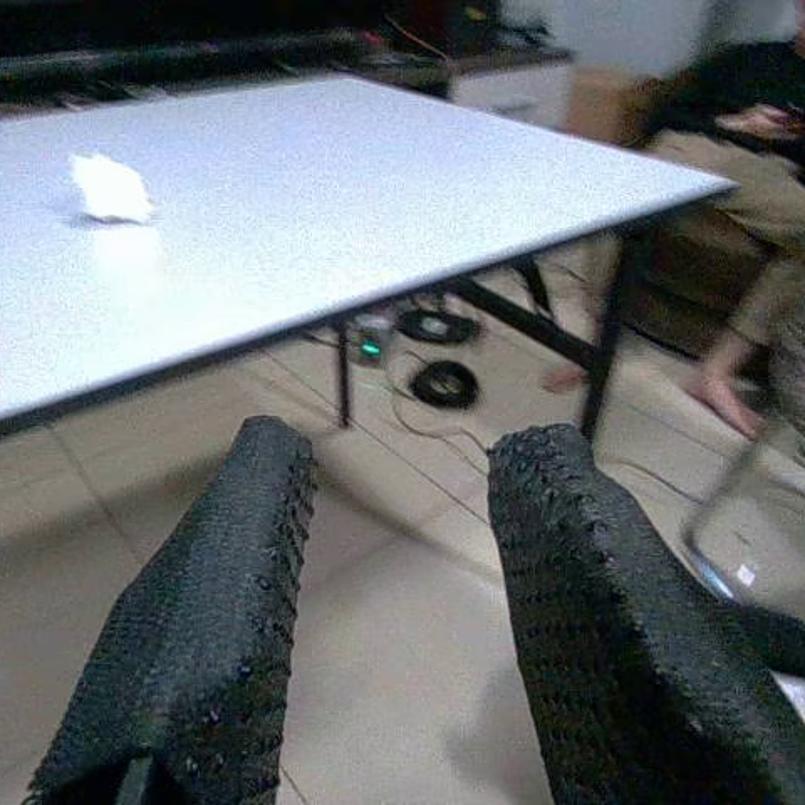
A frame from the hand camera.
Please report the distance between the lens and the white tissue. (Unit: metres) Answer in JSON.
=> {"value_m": 0.568}
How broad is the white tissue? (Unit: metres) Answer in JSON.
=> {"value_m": 0.052}
